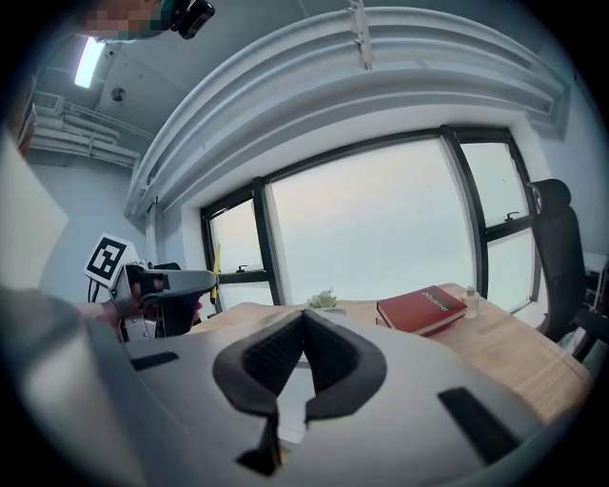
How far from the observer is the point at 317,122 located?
743 mm

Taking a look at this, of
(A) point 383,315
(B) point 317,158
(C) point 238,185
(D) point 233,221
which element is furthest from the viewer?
(D) point 233,221

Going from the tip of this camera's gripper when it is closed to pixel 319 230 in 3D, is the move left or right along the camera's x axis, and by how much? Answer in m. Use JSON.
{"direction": "right", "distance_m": 0.108}

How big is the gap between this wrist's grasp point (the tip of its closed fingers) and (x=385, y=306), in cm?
42.5

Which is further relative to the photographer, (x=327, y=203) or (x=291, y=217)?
(x=291, y=217)

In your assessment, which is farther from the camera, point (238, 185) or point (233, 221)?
point (233, 221)

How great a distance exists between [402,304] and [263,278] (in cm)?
107.6

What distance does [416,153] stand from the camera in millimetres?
811

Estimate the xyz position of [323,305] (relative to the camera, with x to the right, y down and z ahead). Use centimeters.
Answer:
(7.8, 29.1, 62.4)

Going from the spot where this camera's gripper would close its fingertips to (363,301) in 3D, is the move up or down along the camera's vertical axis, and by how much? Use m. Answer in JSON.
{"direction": "down", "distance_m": 0.250}

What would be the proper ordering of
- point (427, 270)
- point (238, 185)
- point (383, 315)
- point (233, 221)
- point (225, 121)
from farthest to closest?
point (233, 221), point (238, 185), point (427, 270), point (225, 121), point (383, 315)

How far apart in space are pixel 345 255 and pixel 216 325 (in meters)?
0.929

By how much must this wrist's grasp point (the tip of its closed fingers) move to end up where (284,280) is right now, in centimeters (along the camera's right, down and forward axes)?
(-17.1, 26.9, 108.5)

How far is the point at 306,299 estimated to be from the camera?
3.751 ft

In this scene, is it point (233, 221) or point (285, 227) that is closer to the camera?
point (285, 227)

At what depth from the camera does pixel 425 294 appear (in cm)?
38.9

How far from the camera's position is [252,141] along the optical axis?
2.957 ft

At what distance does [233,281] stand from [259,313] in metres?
0.765

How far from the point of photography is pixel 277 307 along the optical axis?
0.815m

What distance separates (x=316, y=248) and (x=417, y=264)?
2.447 feet

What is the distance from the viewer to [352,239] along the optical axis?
100.4 centimetres

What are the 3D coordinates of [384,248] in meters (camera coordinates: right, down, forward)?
(0.549, 0.045, 0.928)

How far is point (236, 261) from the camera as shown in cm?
139.1

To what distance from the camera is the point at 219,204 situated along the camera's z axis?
1.377 meters

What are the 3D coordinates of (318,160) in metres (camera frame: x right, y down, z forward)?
(0.095, -0.635, 1.024)

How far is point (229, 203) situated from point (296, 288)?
3.458ft

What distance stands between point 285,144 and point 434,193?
42.53 inches
